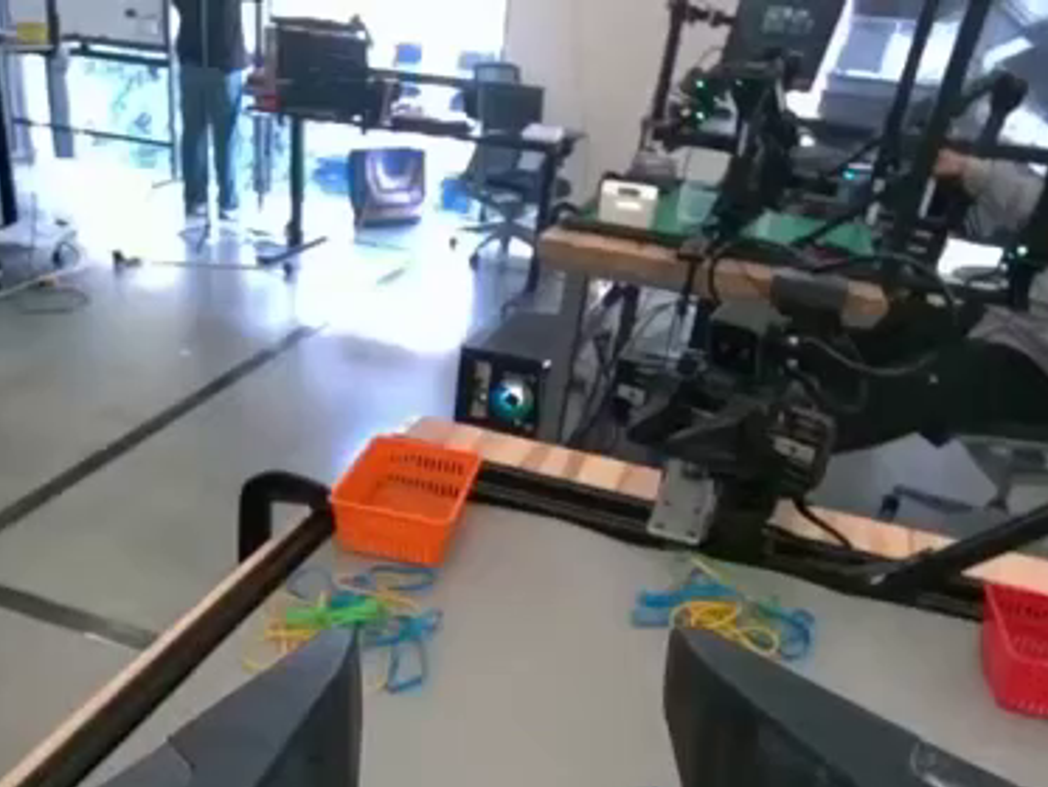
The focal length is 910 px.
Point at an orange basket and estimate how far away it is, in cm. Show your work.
Location: (405, 487)
Opposite edges: (337, 484), (458, 513)
Span in pixels = √((458 - 337)² + (513 - 484)²) = 124 px
True span ≈ 12.2 cm
Depth = focal length × true span / span in pixels = 910 × 12.2 / 124 = 89.5 cm
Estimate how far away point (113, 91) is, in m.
4.484
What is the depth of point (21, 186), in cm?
460.7
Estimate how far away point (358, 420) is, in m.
2.993
